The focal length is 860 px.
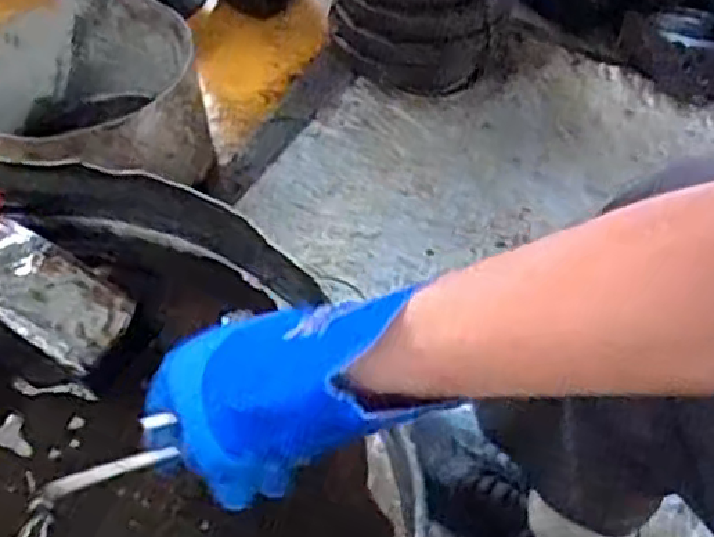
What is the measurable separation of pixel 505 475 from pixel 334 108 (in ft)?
2.128

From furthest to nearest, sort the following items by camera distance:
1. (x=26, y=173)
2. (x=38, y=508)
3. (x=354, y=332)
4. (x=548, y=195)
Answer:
(x=548, y=195)
(x=26, y=173)
(x=38, y=508)
(x=354, y=332)

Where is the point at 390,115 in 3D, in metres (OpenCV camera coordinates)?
(0.051, -0.228, 1.273)

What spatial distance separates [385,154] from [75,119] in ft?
1.528

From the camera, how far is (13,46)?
3.831ft

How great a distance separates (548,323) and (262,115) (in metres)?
0.973

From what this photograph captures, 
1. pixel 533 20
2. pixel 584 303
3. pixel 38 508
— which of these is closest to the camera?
pixel 584 303

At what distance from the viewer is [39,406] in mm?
604

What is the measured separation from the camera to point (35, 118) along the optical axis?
4.177ft

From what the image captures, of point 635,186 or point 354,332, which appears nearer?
point 354,332

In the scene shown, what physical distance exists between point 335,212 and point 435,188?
0.151 meters

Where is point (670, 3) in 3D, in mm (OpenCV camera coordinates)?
(523, -442, 1397)

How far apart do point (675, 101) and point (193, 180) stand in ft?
2.483

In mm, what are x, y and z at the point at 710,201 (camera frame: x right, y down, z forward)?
(145, -28, 347)

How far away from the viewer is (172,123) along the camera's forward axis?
109.2 centimetres

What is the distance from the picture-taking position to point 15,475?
575 millimetres

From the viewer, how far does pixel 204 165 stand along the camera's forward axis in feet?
3.789

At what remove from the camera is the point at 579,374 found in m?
0.385

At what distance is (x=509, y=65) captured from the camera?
4.372ft

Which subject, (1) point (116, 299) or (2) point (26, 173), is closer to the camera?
(1) point (116, 299)

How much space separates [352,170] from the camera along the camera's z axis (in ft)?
3.891

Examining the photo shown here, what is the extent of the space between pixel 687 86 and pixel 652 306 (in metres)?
1.099

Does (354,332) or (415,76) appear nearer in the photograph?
(354,332)
